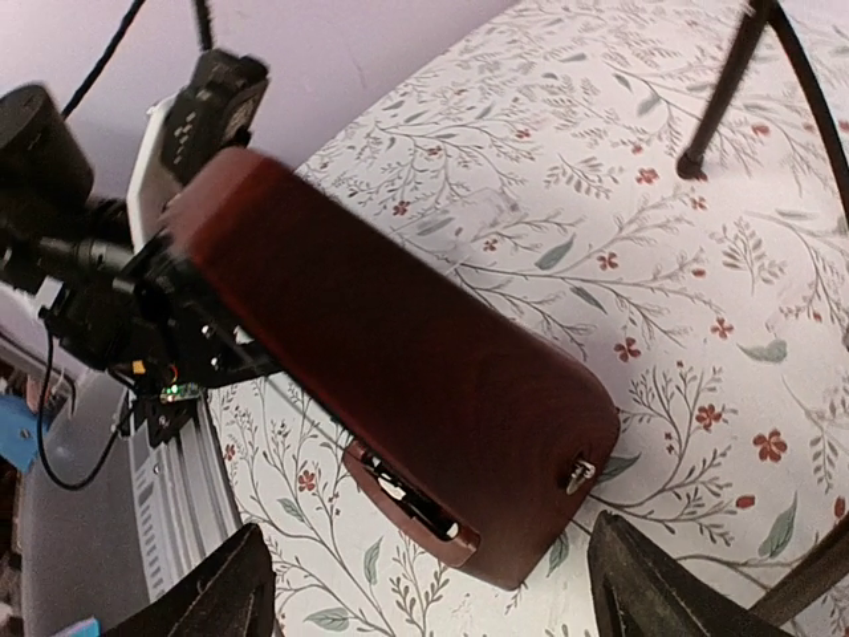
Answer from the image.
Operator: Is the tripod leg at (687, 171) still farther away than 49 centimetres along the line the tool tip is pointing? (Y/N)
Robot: N
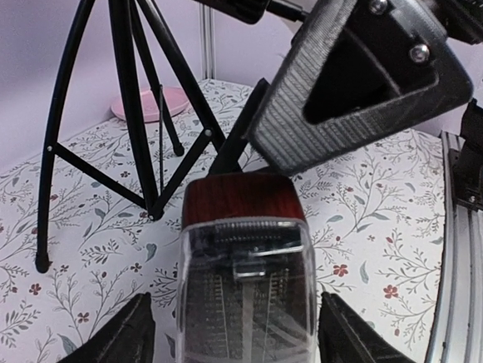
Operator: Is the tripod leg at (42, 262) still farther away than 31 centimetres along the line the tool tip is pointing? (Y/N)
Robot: N
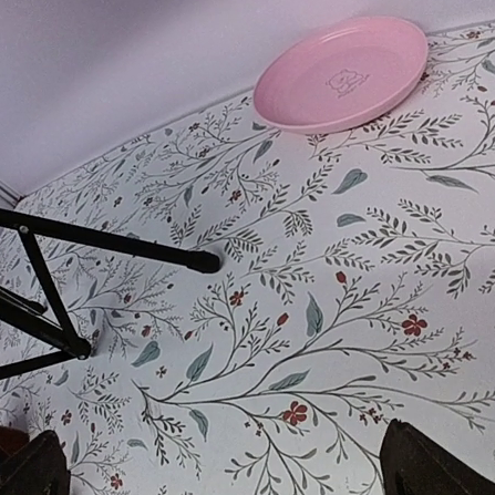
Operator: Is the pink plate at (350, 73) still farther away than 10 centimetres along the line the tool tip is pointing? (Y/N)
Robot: Y
